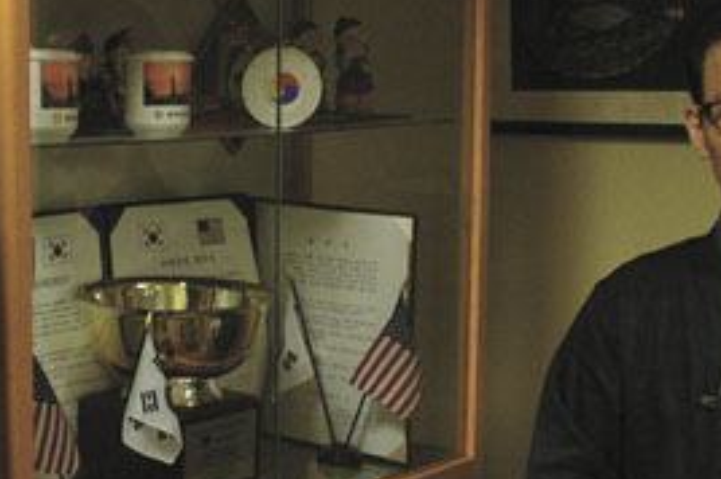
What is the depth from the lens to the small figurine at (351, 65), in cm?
240.2
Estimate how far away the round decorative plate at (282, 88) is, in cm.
227.7
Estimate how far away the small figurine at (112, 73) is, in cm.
207.8
